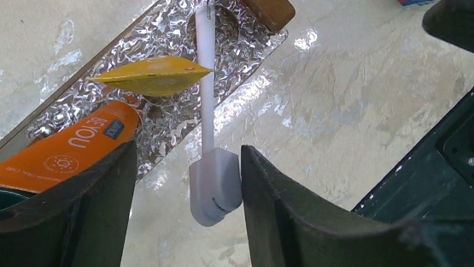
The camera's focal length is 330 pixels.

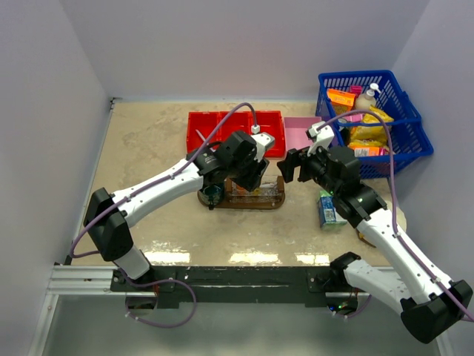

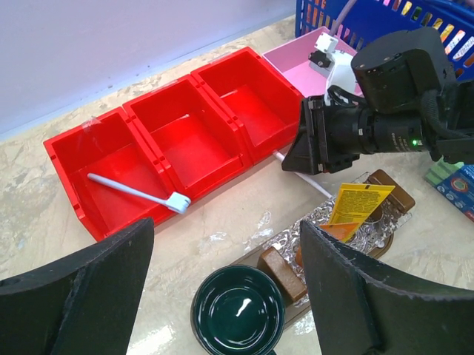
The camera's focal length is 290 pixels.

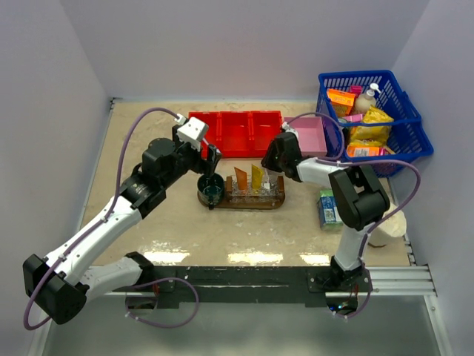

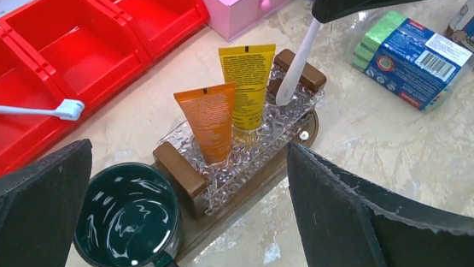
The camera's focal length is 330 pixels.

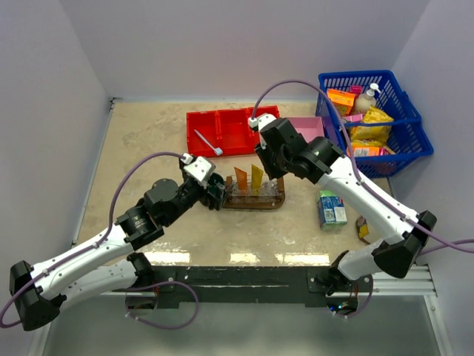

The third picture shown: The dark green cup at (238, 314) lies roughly 22.5 centimetres from the fingertips.
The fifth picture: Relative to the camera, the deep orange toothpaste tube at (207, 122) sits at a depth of 27.2 centimetres.
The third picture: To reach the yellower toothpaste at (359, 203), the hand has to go right.
